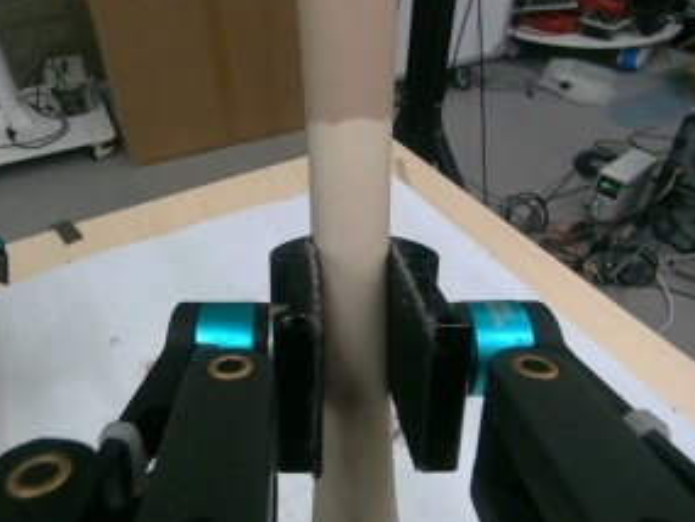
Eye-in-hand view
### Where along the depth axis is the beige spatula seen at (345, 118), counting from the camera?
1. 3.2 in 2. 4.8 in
1

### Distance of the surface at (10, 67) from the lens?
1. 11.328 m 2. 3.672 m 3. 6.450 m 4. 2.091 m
4

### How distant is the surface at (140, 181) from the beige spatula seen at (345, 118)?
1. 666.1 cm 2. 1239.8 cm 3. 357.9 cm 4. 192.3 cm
4

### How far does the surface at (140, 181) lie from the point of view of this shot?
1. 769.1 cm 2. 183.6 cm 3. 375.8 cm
2

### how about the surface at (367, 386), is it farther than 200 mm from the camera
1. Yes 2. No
2

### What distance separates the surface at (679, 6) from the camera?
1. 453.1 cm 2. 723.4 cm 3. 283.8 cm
3

